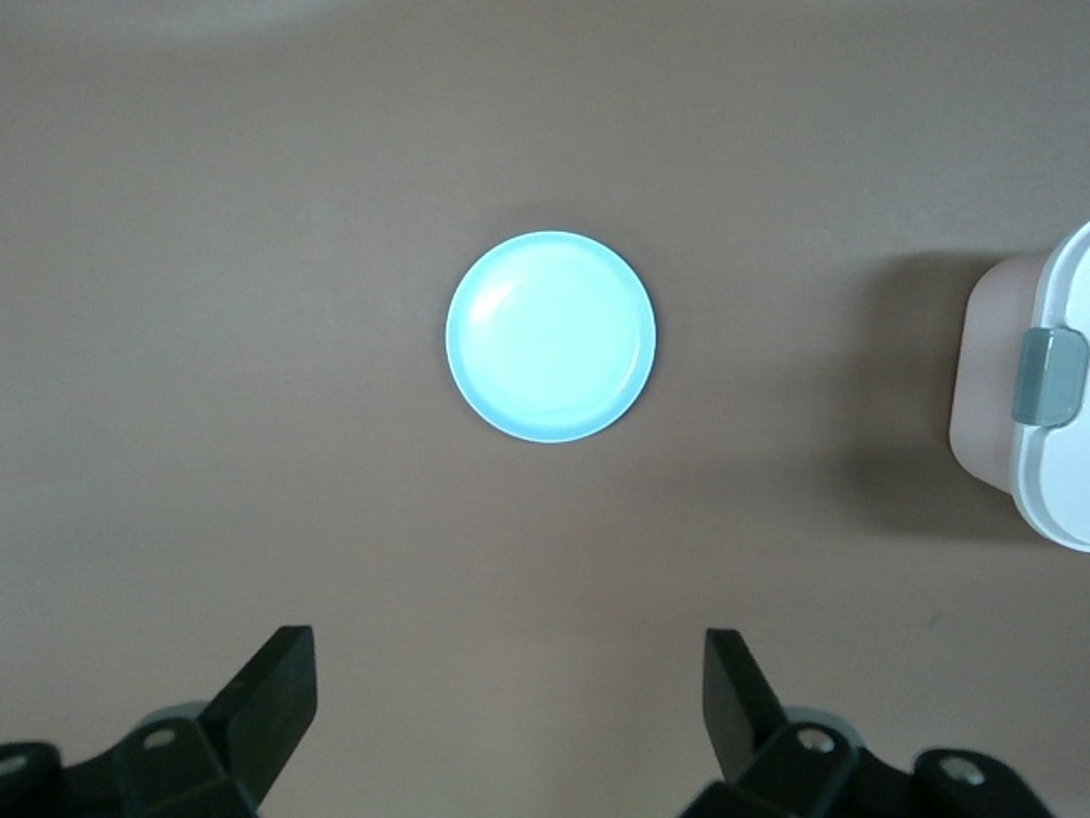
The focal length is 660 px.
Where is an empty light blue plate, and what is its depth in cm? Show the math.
Location: (550, 336)
Edge pixels: (445, 337), (656, 337)
Size in pixels = 656 − 445 = 211 px
Real size ≈ 18.8 cm
Distance from the camera = focal length × real size ÷ size in pixels = 660 × 18.8 ÷ 211 = 58.8 cm
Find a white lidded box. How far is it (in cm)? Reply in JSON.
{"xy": [1043, 401], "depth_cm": 43.3}
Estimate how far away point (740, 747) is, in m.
0.12
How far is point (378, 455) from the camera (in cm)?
62.6
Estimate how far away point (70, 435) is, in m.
0.64
